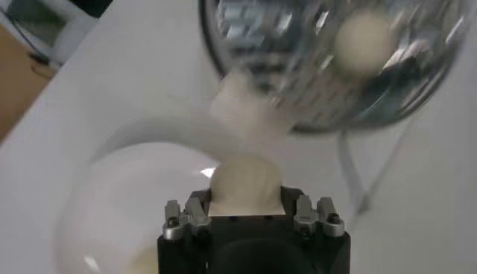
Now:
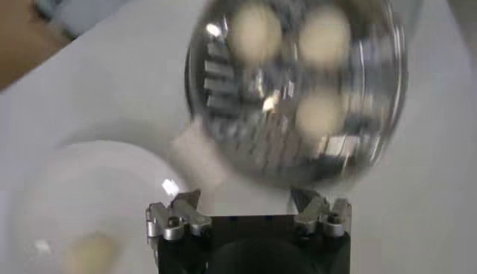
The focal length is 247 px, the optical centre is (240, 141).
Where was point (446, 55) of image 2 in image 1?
out of view
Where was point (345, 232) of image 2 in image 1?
on the gripper
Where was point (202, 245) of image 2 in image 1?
on the gripper
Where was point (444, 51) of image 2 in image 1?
out of view
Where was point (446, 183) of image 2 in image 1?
out of view
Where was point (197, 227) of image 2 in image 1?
on the gripper
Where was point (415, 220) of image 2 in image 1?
out of view
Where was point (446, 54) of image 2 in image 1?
out of view
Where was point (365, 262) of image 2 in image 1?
out of view
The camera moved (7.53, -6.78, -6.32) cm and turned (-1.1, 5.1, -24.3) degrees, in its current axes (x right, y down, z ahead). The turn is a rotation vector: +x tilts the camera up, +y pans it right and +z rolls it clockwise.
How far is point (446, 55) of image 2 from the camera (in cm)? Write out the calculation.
Same point in image 1: out of view, so can't triangulate
Estimated depth: about 61.5 cm
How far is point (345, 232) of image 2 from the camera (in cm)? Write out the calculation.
Same point in image 1: it moves with the camera, so can't triangulate
Estimated depth: about 15.3 cm
